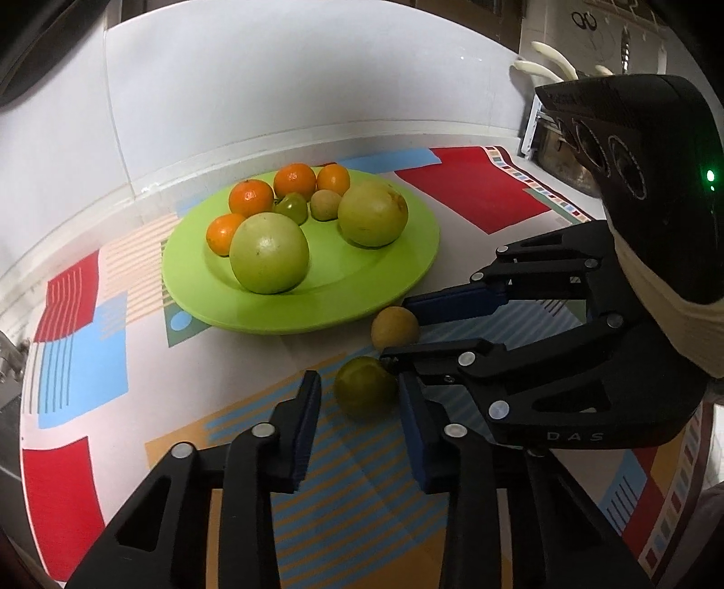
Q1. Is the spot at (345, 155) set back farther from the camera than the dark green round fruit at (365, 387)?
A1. yes

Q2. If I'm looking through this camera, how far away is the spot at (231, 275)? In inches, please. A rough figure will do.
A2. The spot at (231, 275) sits about 7 inches away.

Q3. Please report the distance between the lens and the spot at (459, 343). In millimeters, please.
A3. Somewhere near 109 millimeters.

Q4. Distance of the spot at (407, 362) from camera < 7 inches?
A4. yes

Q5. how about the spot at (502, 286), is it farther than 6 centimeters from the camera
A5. yes

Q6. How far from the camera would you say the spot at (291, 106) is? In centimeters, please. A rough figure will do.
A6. I'd estimate 25 centimeters.

